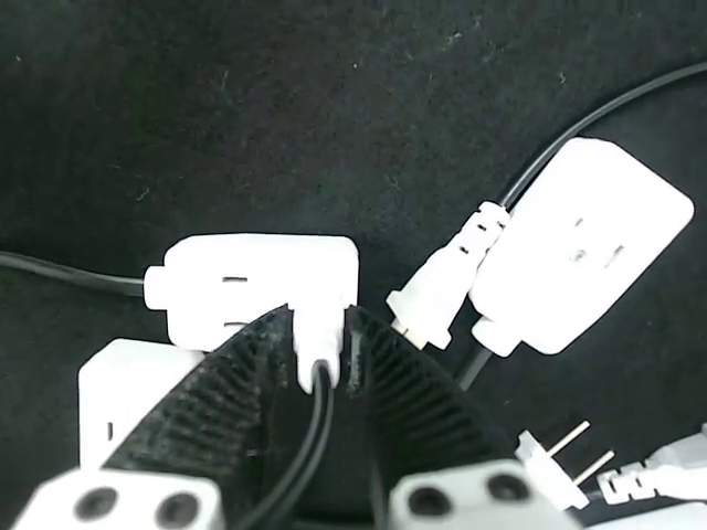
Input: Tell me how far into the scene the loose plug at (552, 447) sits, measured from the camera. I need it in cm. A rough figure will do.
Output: 15
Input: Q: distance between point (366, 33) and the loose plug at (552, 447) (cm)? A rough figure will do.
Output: 13
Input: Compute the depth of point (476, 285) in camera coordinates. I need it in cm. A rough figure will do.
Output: 12
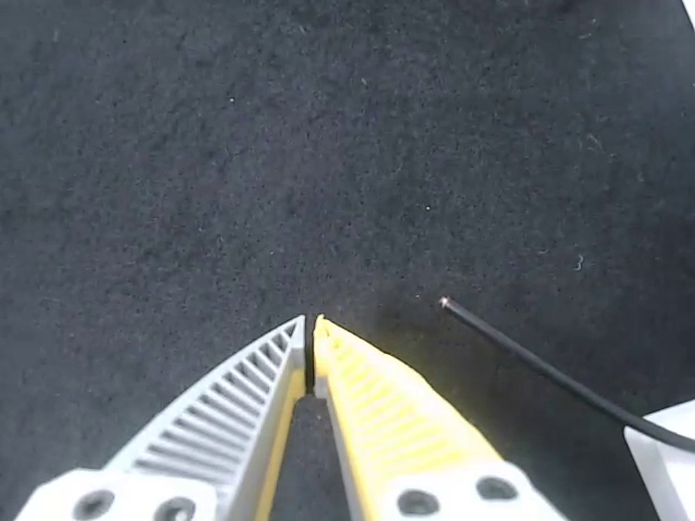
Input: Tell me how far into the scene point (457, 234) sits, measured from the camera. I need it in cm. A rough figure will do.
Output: 15
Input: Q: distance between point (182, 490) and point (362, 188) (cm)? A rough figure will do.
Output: 10
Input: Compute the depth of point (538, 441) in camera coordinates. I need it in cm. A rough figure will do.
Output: 13
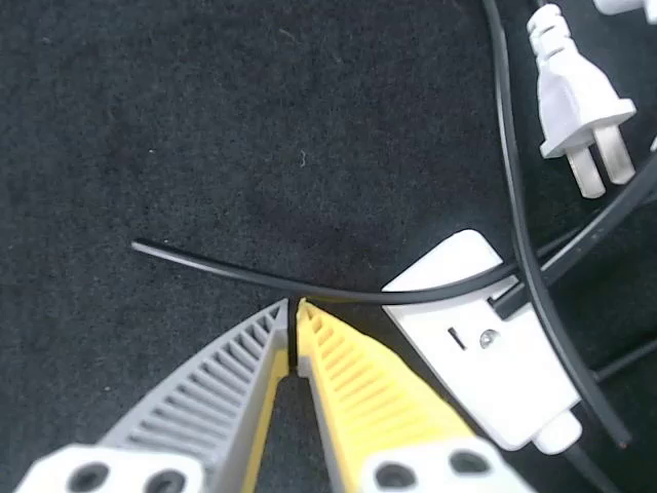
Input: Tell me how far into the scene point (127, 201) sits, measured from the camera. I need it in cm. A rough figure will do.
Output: 14
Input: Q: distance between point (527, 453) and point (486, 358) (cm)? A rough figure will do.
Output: 4
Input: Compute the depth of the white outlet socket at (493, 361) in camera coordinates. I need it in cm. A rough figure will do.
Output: 11
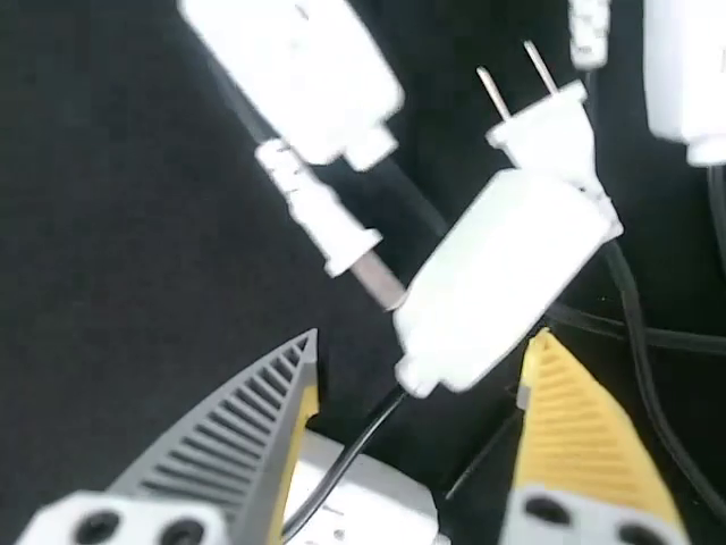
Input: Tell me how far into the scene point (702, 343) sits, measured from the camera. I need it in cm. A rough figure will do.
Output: 14
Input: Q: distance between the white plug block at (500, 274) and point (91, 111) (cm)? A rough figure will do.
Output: 11
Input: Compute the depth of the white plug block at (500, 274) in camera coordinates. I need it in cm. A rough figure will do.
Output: 11
